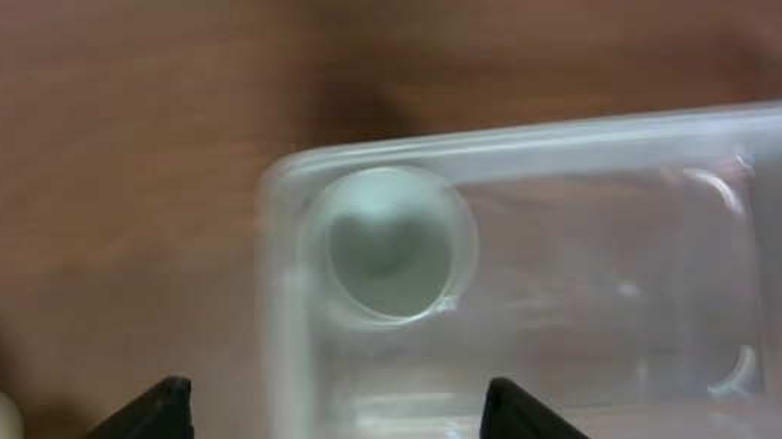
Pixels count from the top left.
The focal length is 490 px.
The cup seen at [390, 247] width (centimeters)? Approximately 11.2 centimeters.
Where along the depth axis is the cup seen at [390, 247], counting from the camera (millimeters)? It's roughly 326 millimeters from the lens.
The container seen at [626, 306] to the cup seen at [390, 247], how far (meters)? Estimated: 0.160 meters.
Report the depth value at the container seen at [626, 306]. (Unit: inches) Its depth is about 12.5 inches.
